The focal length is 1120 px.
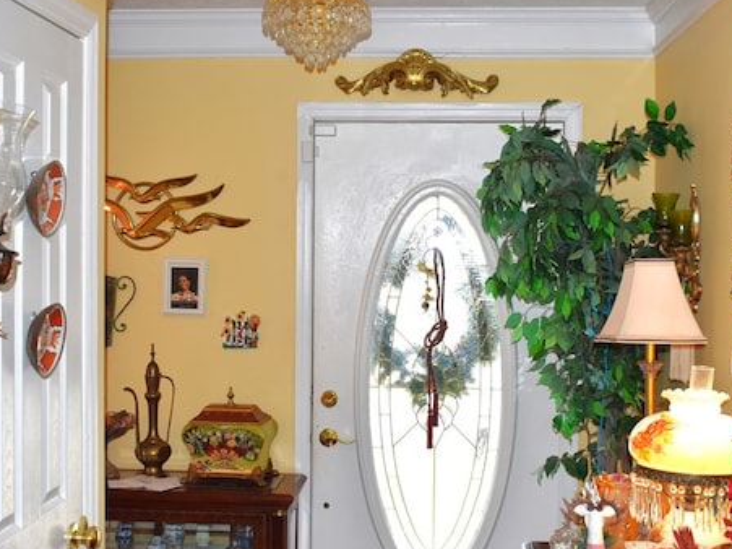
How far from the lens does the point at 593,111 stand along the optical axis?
4281 mm

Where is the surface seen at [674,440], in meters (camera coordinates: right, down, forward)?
(0.69, 0.37, 2.49)

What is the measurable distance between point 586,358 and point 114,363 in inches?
73.1

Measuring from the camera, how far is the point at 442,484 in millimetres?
4322

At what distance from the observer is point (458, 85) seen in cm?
427

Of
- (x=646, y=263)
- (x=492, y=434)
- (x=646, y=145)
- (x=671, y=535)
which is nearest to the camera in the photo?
(x=671, y=535)

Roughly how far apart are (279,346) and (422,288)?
0.60 m

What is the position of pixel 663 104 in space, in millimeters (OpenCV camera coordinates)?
(1104, -631, 4160)

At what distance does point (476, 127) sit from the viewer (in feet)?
14.2

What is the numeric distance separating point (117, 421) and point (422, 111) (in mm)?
1649

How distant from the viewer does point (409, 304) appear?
435cm

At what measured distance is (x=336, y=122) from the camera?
14.3 feet

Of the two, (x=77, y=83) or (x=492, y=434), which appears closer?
(x=77, y=83)

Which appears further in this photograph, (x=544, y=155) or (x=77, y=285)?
(x=544, y=155)

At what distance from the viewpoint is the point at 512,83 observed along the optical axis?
14.1 ft

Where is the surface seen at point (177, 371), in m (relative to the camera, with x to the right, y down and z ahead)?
(-0.73, 0.38, 4.35)

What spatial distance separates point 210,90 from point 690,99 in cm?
181

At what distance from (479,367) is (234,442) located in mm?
986

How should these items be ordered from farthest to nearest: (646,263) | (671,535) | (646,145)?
(646,145), (646,263), (671,535)

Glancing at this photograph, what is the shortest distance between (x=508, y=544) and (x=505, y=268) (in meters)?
1.30

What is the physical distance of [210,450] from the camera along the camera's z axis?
4048mm

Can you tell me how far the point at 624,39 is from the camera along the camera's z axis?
13.9 feet

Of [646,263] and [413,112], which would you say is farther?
[413,112]
